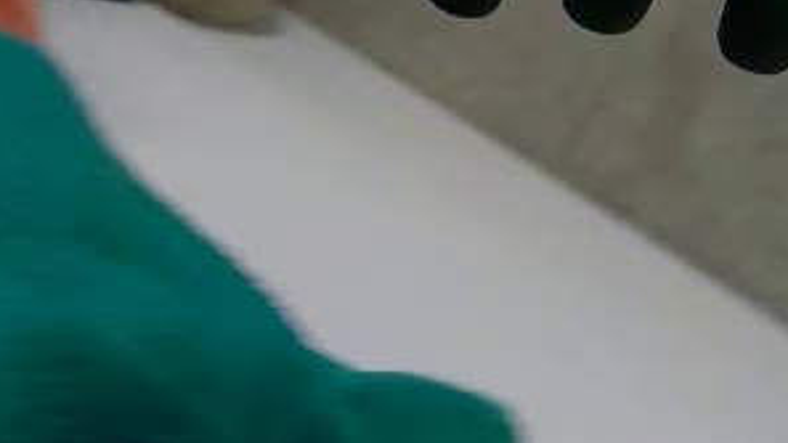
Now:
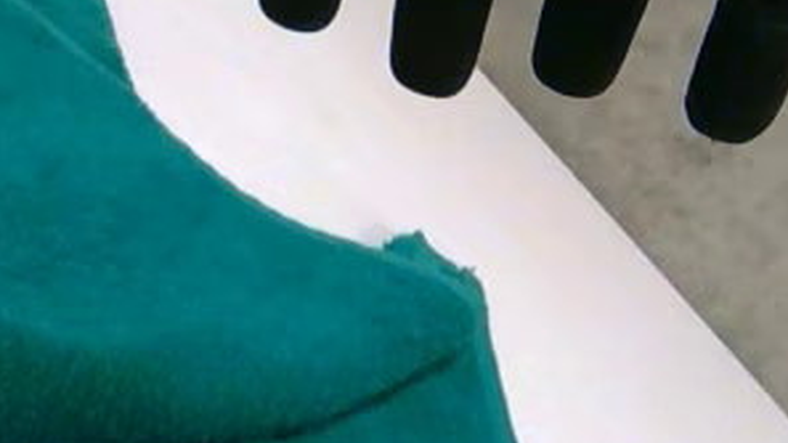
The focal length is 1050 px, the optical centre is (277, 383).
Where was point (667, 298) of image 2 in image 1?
out of view
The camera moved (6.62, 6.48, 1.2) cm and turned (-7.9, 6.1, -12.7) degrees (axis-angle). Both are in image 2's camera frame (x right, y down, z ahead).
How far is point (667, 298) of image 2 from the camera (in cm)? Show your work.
In image 1: out of view, so can't triangulate
Estimated depth ≈ 64.6 cm
